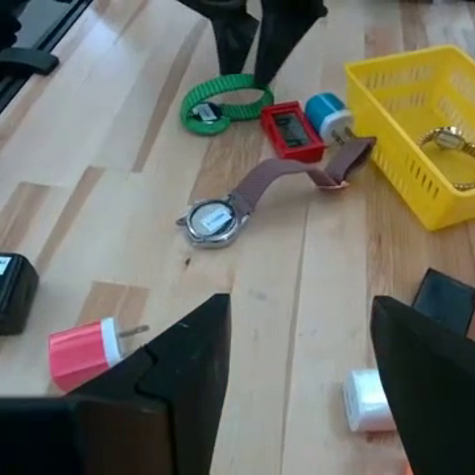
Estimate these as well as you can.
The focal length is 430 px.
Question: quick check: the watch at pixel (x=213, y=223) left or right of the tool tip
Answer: left

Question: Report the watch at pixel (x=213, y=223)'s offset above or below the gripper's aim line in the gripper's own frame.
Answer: down 0.039 m

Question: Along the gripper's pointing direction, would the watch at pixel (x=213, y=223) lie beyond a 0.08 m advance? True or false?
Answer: true

